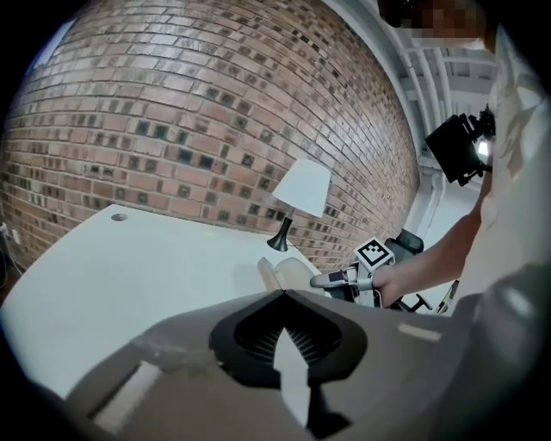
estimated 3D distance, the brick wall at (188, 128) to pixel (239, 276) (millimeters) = 503
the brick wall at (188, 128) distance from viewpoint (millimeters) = 331
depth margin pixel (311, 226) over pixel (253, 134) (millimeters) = 317
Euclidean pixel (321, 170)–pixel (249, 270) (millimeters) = 390
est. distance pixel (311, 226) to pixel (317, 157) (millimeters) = 382
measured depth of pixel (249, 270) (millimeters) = 348
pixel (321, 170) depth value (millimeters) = 412
